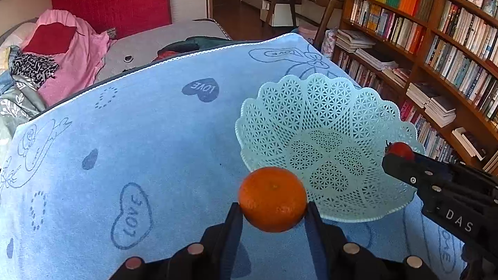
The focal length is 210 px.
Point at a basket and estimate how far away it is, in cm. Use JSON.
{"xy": [275, 118], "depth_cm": 27.4}
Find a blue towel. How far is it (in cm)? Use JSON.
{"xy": [164, 146], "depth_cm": 25.7}
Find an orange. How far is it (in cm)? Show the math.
Pixel: (272, 198)
Opposite edges: (258, 169), (288, 230)
Size in pixels = sqrt((288 - 258)**2 + (230 - 169)**2) = 68 px
Real size ~ 3.7 cm
Depth = focal length * real size / size in pixels = 210 * 3.7 / 68 = 11.4 cm
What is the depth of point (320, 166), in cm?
25.1
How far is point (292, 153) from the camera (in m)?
0.263
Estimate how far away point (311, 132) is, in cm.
28.8
